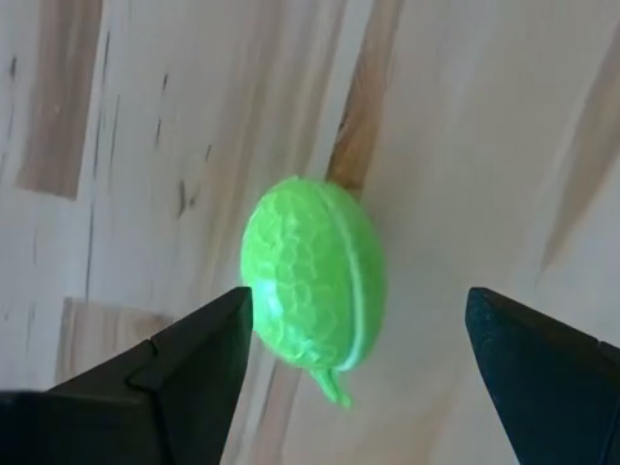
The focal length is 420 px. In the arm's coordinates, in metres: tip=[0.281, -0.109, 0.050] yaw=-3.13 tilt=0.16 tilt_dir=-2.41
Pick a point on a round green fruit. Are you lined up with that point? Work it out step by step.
Round green fruit: pixel (311, 287)
Going straight down, the gripper lands at: (356, 281)
Gap right in the image ≈ -0.014 m
Gap up in the image ≈ -0.001 m
Image right, in the arm's axes = (cos(yaw), sin(yaw)) = (cos(-3.13), sin(-3.13)) = (-1.000, -0.012)
Image up, in the arm's axes = (-sin(yaw), cos(yaw)) = (0.012, -1.000)
Move = gap right × image right + gap up × image up = -0.014 × (-1.000, -0.012) + (-0.001) × (0.012, -1.000) = (0.014, 0.001) m
Target = tip + move = (0.281, -0.109) + (0.014, 0.001) = (0.295, -0.108) m
Distance to move = √(0.014² + 0.001²) = 0.014 m
Lined up (within 0.02 m)? 0.014 < 0.02, so yes
